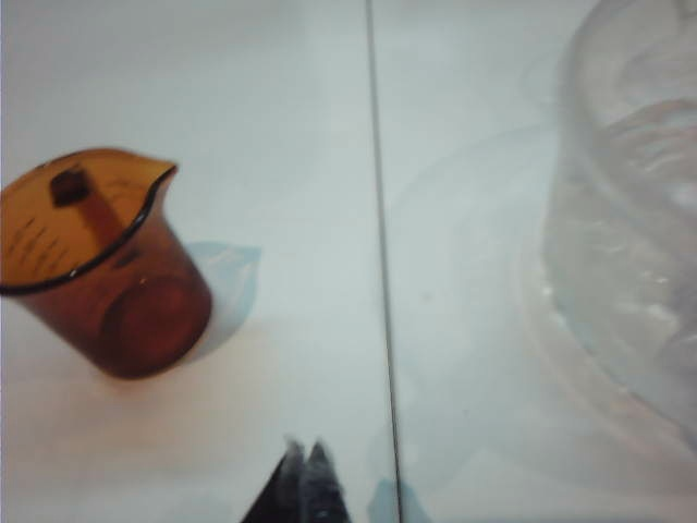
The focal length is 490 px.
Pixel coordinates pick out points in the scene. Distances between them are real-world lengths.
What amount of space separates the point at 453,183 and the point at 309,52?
14.7 centimetres

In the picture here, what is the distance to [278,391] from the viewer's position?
171 mm

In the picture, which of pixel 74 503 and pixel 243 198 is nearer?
pixel 74 503

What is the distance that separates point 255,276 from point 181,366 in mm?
45

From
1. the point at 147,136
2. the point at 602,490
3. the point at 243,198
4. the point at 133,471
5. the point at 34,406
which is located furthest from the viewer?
the point at 147,136

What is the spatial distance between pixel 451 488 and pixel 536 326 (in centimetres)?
6.2

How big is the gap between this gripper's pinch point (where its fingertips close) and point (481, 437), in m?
0.075

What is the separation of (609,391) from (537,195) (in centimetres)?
8.6

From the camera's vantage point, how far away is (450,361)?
0.168 meters

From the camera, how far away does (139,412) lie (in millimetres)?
174

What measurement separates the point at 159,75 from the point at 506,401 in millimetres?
287

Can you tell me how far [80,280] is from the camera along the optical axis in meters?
0.136

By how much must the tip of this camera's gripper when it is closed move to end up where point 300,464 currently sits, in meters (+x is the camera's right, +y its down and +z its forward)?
(-0.008, 0.026, 0.058)

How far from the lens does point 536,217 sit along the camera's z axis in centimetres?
20.1

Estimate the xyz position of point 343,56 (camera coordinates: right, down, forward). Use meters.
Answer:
(-0.007, -0.123, 0.299)

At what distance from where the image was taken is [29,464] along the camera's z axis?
0.168 metres

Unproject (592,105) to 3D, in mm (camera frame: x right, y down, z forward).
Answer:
(113, -73, 236)

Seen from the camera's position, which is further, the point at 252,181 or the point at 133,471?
the point at 252,181

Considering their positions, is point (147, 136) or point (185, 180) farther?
point (147, 136)

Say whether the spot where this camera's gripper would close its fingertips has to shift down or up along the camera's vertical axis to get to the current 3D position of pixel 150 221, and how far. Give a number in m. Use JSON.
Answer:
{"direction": "up", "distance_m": 0.048}

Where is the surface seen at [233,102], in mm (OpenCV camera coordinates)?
(-70, -90, 286)

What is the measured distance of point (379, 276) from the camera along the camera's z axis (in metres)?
0.195

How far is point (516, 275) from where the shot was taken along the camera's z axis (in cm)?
18.5

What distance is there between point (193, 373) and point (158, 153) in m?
0.139

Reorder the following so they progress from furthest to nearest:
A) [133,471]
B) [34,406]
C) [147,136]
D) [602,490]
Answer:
[147,136] > [34,406] > [133,471] > [602,490]

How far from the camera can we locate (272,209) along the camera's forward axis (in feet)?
0.745

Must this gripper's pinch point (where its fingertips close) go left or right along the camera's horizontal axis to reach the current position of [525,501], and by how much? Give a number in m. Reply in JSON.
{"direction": "right", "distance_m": 0.057}
